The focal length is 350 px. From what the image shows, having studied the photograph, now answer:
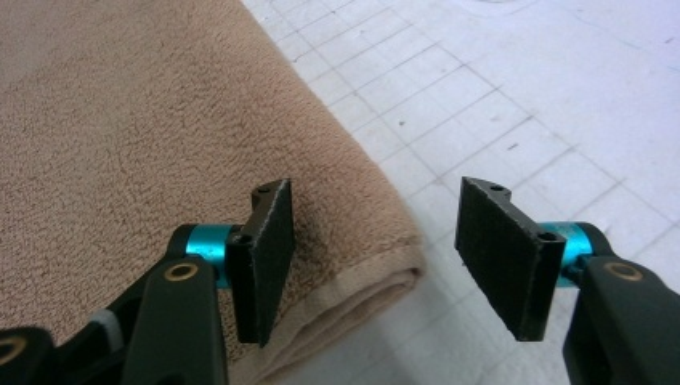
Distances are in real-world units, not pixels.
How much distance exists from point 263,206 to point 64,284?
83 millimetres

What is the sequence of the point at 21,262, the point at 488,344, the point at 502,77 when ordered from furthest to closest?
1. the point at 502,77
2. the point at 21,262
3. the point at 488,344

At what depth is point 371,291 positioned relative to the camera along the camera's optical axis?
0.089 metres

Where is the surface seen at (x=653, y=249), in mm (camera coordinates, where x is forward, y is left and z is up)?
(108, -98, -18)

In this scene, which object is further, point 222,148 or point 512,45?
point 512,45

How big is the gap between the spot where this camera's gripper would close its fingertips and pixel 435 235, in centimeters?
2.7

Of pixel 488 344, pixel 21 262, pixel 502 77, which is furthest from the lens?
pixel 502 77

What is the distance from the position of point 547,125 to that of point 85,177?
19.1 cm

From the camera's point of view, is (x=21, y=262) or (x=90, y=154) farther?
(x=90, y=154)

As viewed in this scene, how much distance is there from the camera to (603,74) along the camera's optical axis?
0.143 meters

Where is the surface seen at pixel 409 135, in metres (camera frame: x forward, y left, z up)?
(0.143, -0.029, 0.023)

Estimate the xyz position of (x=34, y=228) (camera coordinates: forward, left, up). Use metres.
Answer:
(0.135, 0.119, -0.014)

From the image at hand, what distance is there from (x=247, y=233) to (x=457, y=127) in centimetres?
10.1

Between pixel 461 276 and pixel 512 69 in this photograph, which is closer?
pixel 461 276

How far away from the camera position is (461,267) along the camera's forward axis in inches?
4.48

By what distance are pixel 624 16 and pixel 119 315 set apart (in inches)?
8.56

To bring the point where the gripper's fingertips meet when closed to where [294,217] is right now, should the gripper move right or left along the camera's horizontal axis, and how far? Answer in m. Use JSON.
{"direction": "left", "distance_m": 0.022}

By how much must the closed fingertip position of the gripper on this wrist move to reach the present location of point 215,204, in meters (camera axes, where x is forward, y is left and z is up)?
(0.005, 0.051, 0.002)

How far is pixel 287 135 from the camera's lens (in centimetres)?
12.7

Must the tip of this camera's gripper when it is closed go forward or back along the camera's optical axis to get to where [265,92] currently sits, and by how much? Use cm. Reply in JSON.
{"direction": "forward", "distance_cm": 3.4}

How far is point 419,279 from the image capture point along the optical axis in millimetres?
108

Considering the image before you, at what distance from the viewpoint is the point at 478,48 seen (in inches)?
6.29

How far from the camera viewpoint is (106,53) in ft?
0.630

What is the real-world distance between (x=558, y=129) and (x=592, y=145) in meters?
0.013

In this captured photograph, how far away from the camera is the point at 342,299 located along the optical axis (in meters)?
0.086

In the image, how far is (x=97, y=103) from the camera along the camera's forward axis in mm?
174

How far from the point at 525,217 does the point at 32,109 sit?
0.232 meters
